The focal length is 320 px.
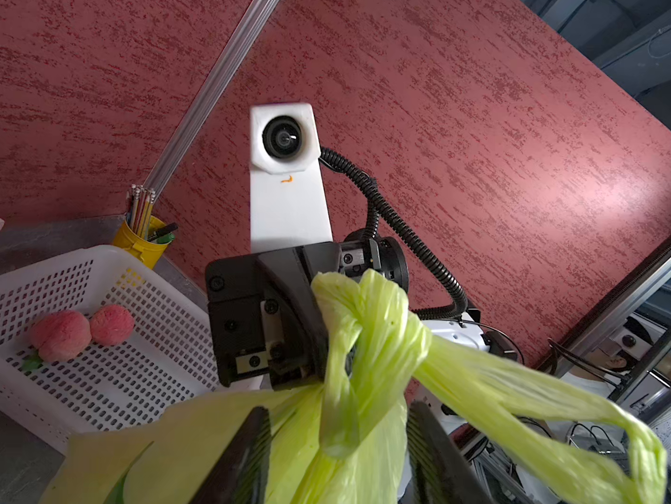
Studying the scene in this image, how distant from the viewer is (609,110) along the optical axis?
65.2cm

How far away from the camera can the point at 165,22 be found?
0.57m

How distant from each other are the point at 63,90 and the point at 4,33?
0.11 meters

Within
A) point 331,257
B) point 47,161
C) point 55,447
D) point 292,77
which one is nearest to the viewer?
point 331,257

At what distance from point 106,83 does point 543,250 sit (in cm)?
93.5

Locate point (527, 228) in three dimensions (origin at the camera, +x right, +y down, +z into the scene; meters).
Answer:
(0.438, -0.051, 0.724)

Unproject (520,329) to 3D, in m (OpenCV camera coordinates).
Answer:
(0.440, 0.169, 0.767)

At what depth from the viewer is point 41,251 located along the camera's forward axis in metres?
0.59

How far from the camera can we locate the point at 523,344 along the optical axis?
77.1 centimetres

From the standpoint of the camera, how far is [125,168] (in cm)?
74.2

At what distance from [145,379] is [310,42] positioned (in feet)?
2.40

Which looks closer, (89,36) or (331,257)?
(331,257)

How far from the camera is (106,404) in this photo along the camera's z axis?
1.576 ft

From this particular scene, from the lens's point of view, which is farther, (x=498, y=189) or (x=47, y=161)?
(x=498, y=189)

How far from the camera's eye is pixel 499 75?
0.68 metres

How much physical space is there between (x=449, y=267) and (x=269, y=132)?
68.4 cm

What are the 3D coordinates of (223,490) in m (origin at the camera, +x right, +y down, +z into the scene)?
(-0.023, 0.045, 0.067)

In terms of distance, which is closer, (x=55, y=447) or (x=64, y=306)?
(x=55, y=447)

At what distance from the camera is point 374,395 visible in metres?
0.10

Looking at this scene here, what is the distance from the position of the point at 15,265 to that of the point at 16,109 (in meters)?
0.24

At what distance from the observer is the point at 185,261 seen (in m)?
0.89

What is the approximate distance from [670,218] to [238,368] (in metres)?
0.92

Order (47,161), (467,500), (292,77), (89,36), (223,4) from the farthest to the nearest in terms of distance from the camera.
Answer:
(292,77) > (223,4) > (47,161) > (89,36) > (467,500)
